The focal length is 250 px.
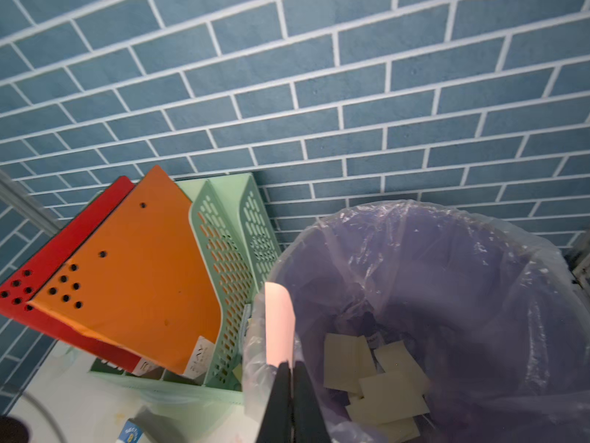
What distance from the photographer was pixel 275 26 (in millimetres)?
291

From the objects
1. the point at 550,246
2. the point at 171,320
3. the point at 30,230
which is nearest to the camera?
the point at 550,246

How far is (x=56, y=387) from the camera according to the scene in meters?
0.516

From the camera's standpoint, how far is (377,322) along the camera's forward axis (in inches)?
15.39

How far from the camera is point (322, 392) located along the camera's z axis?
0.336 m

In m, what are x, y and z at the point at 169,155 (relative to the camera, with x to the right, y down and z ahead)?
(-0.224, -0.108, 0.430)

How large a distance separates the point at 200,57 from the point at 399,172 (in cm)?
33.0

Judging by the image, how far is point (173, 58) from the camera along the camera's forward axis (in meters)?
0.324

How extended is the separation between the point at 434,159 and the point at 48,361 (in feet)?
3.023

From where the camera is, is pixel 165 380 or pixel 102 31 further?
pixel 165 380

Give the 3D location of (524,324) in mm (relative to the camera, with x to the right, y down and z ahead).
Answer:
(191, 80, 216)

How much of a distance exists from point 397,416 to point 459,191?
32.7cm

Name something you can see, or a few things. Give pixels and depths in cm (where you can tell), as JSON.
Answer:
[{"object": "pink sticky note", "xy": [278, 325]}, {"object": "purple bin", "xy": [464, 288], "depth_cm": 28.5}]

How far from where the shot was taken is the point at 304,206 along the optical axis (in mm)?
478

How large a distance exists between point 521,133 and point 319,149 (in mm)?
272

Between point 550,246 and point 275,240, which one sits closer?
point 550,246

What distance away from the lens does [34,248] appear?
59.5 cm

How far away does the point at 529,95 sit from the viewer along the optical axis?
0.322 metres
